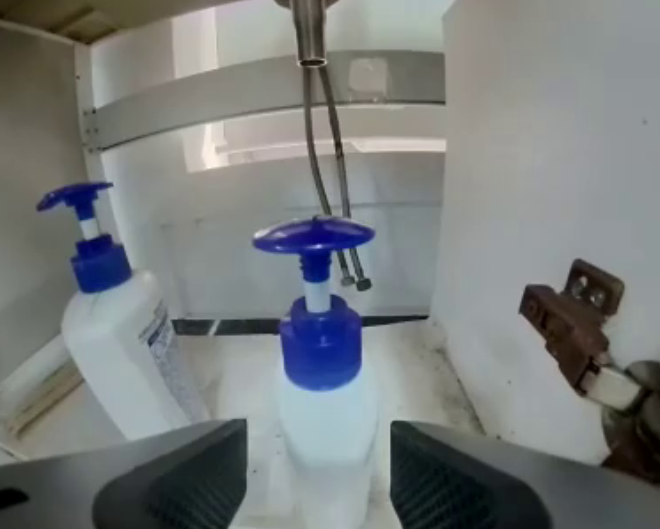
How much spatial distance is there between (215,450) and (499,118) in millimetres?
237

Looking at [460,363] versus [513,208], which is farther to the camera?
[460,363]

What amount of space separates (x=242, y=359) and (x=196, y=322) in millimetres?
390

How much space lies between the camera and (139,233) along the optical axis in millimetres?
511

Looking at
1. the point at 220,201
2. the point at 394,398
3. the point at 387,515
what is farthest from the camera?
the point at 220,201

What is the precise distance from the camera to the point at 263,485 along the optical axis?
0.144 metres

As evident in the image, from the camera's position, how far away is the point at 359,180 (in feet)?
1.542

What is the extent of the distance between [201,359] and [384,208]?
0.386 m

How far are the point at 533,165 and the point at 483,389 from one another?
0.517 ft

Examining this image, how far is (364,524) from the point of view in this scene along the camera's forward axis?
120 millimetres

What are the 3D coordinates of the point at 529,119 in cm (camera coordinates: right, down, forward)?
(11.4, -8.4, 12.7)

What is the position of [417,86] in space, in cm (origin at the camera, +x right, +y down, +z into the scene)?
(14.1, -28.5, 38.3)

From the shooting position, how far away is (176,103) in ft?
1.297

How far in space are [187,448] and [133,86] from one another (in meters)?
0.607

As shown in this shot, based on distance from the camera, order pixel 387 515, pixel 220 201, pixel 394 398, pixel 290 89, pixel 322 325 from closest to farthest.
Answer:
pixel 322 325, pixel 387 515, pixel 394 398, pixel 290 89, pixel 220 201

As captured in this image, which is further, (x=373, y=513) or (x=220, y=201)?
(x=220, y=201)

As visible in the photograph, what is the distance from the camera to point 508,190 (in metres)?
0.158

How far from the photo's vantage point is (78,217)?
106 mm

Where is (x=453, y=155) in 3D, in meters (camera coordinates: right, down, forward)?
(0.121, -0.108, 0.245)

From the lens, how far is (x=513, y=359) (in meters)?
0.143

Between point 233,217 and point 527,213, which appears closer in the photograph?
point 527,213

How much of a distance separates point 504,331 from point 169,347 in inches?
8.39

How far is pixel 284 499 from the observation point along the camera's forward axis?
135 mm
